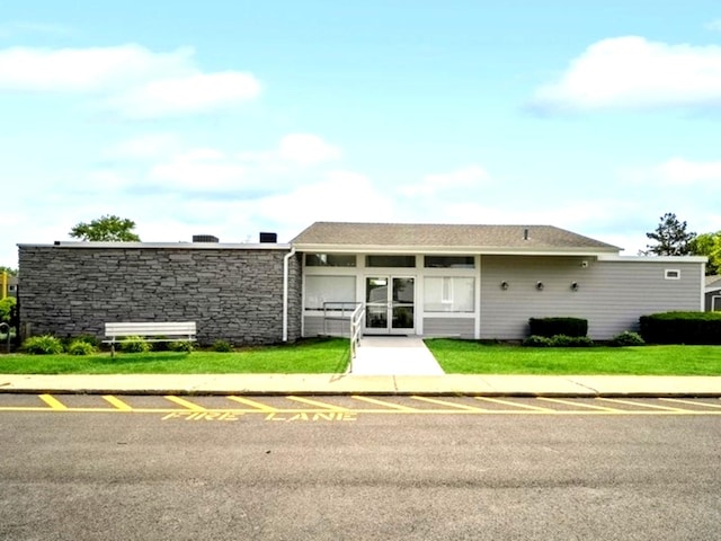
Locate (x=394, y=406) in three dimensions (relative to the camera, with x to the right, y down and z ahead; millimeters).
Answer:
(535, 2112, 9750)

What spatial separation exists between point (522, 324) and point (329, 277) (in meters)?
6.60

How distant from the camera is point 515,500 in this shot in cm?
538

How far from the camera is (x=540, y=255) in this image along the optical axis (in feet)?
66.3

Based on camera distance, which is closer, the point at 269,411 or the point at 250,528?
the point at 250,528

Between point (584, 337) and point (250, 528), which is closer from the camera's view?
point (250, 528)

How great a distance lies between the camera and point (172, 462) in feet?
21.3

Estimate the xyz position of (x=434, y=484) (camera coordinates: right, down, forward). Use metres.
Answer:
(0.69, 2.00, 5.87)

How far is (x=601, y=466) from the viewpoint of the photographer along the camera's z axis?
21.2 ft

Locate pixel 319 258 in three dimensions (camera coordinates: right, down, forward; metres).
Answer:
(-1.38, -0.40, 21.00)

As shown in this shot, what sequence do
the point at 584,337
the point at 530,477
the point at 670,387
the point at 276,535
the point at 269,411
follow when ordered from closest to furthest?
the point at 276,535, the point at 530,477, the point at 269,411, the point at 670,387, the point at 584,337

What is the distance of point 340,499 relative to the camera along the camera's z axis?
541cm

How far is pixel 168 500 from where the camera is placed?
5.35m

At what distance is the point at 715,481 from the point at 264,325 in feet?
46.7

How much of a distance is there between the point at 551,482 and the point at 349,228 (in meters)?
18.8

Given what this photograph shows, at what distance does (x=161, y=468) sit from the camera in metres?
6.29

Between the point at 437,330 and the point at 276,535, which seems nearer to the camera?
the point at 276,535

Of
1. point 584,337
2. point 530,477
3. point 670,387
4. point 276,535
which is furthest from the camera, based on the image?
point 584,337

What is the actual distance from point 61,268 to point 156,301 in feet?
9.75

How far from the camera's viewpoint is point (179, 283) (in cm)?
1877

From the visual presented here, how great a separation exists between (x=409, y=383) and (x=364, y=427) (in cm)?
349

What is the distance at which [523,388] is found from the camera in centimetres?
1105

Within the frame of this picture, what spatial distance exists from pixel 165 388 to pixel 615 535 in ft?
26.7
